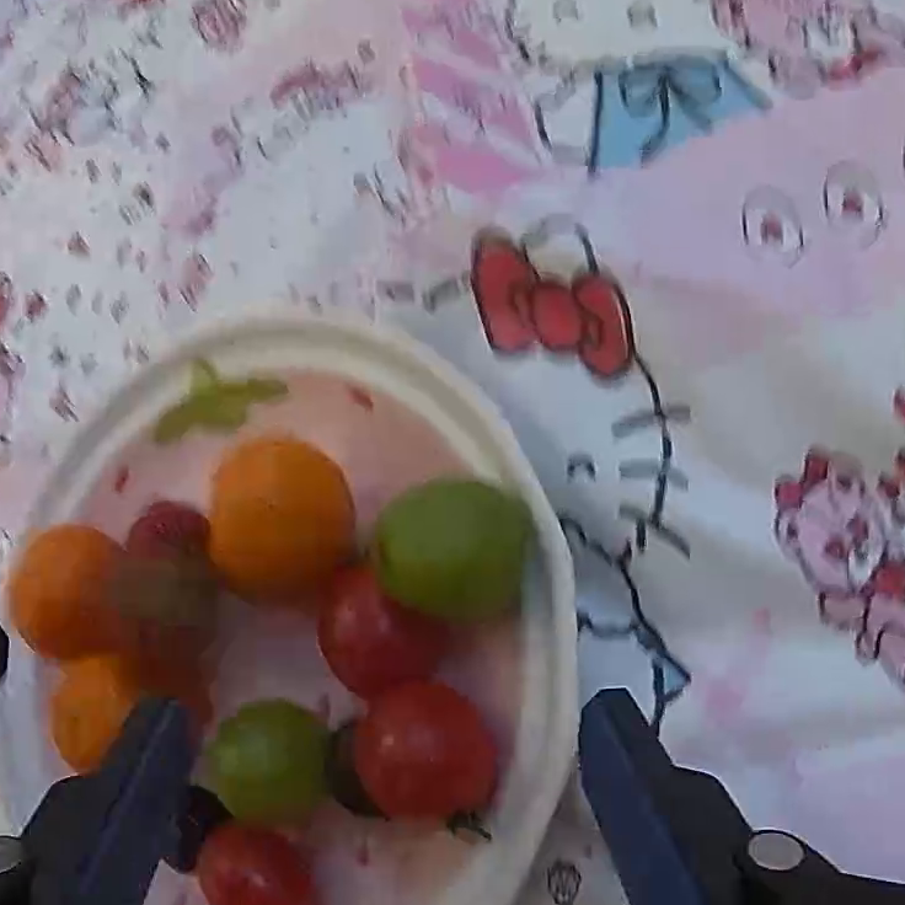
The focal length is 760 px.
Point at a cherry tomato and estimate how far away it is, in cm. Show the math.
Position in the image: (424, 750)
Edge pixels: (354, 751), (497, 751)
Size in the image = 497 − 354 = 143 px
Physical size ≈ 3.1 cm
Distance = focal length × physical size ÷ size in the image = 760 × 3.1 ÷ 143 = 16.5 cm
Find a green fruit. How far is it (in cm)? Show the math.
Position in the image: (451, 545)
Edge pixels: (374, 530), (524, 564)
Size in the image = √((524 − 374)² + (564 − 530)²) = 154 px
Physical size ≈ 3.2 cm
Distance = focal length × physical size ÷ size in the image = 760 × 3.2 ÷ 154 = 15.8 cm
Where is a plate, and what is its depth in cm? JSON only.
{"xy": [411, 895], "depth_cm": 16.2}
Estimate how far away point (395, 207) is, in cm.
20.1
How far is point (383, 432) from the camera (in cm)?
19.6
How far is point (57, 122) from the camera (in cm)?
34.0
